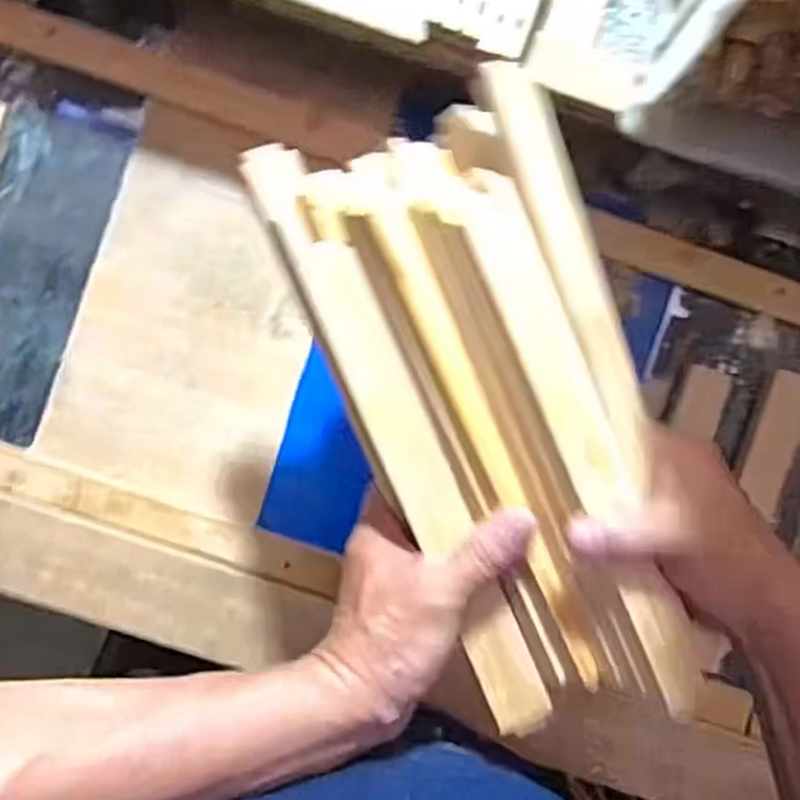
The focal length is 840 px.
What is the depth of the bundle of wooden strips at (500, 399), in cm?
39.8
